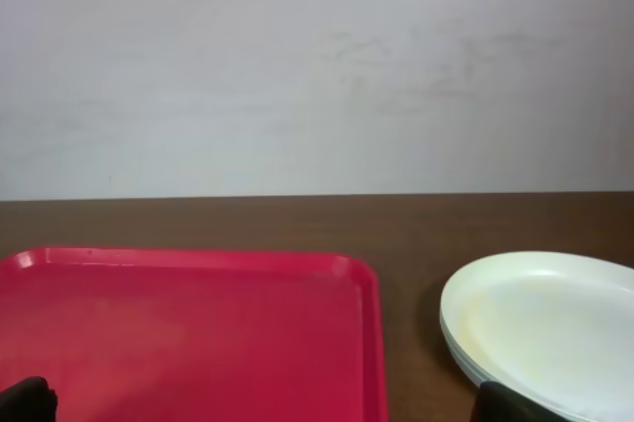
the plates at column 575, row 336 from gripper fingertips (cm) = 34
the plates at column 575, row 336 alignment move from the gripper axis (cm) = right: 24, down: 13
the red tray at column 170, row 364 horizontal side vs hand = left
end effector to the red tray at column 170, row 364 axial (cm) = 20
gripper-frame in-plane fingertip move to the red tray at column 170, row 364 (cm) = left: 7, down: 16
